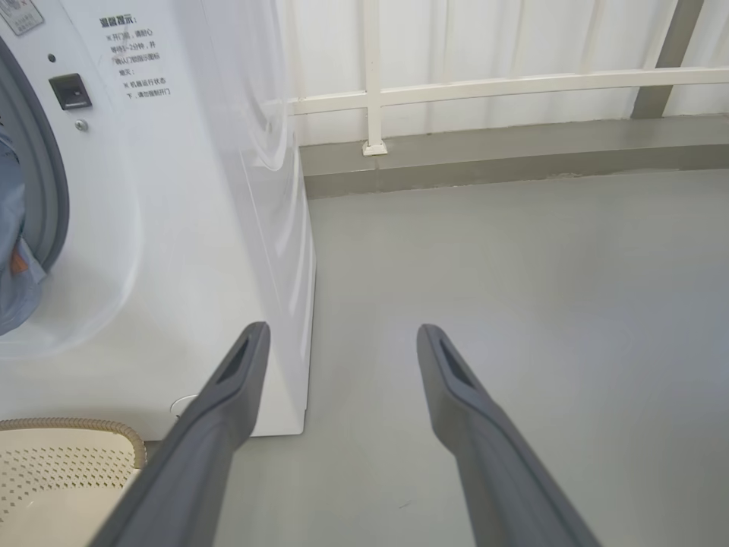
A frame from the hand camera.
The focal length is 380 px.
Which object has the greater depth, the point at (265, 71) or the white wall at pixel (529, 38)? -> white wall at pixel (529, 38)
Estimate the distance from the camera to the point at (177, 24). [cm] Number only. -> 19.8
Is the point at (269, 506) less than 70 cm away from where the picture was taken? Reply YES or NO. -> YES
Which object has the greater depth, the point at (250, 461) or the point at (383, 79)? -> point at (383, 79)
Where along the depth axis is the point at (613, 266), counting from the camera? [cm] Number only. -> 74.9
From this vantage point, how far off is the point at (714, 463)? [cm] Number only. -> 45.0
